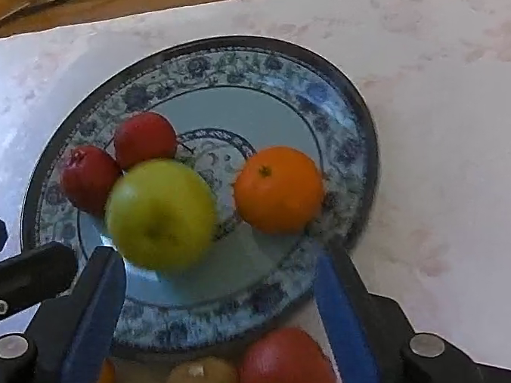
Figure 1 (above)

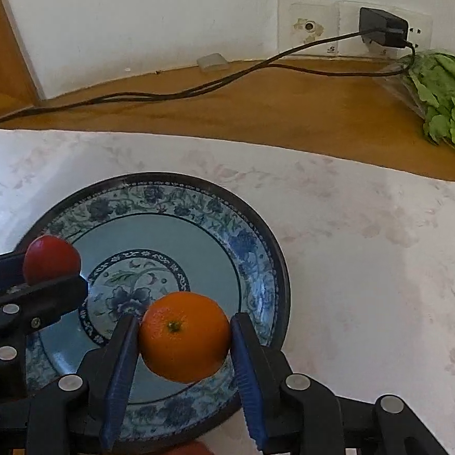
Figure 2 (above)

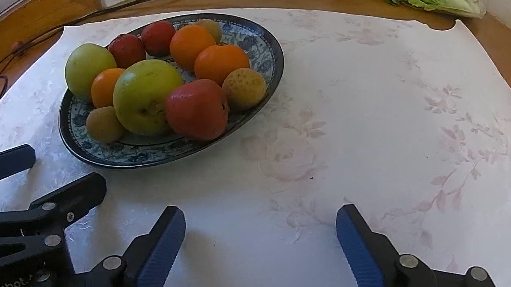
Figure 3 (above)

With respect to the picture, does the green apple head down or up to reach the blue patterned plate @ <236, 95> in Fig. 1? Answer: up
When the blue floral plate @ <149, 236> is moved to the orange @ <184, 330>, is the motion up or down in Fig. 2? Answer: down
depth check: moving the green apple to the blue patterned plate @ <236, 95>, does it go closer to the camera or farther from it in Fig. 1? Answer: farther
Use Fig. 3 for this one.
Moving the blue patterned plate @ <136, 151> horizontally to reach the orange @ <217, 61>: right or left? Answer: right
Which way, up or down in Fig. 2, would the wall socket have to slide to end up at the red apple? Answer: down
